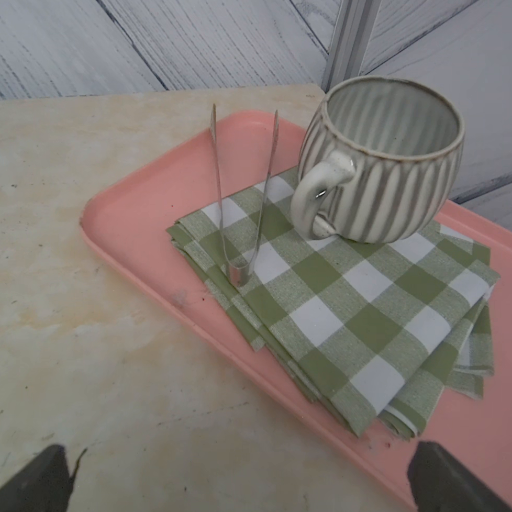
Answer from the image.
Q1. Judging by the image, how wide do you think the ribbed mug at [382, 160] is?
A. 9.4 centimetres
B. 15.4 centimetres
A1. A. 9.4 centimetres

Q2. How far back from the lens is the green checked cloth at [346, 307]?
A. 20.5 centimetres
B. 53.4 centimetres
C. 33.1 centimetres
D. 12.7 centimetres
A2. A. 20.5 centimetres

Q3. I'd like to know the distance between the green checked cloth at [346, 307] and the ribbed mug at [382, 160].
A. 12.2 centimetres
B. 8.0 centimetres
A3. B. 8.0 centimetres

